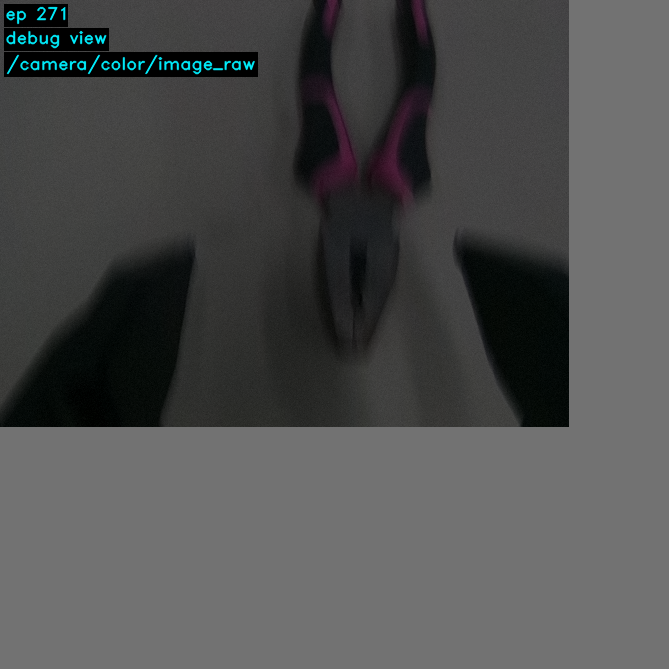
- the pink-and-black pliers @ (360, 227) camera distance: 13 cm
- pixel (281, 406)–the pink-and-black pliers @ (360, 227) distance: 6 cm
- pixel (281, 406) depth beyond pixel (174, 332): 3 cm
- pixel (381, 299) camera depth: 12 cm
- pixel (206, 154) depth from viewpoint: 16 cm
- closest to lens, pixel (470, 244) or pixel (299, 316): pixel (470, 244)
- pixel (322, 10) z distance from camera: 17 cm
